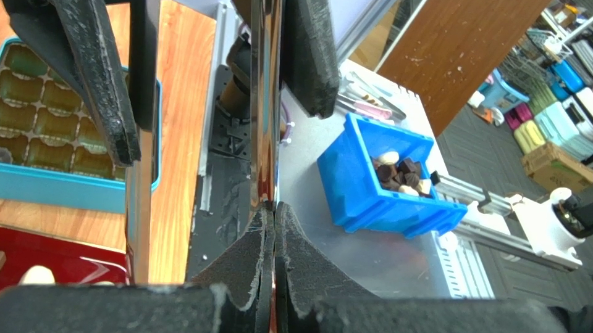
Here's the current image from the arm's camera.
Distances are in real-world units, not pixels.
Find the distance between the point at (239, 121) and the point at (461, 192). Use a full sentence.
Going straight from the point at (239, 121) to the point at (461, 192) covers 52.1 cm.
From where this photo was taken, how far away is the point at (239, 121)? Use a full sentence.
The distance between the lens and the point at (239, 121) is 64.3 cm.
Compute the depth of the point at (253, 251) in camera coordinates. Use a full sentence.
From the viewpoint of this photo, the point at (253, 251) is 9.4 cm away.
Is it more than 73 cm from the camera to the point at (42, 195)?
No
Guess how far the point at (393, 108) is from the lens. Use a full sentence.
Measured from the camera, the point at (393, 108) is 95.1 cm away.
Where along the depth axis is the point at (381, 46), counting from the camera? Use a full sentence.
The camera sees the point at (381, 46) at a depth of 278.4 cm.
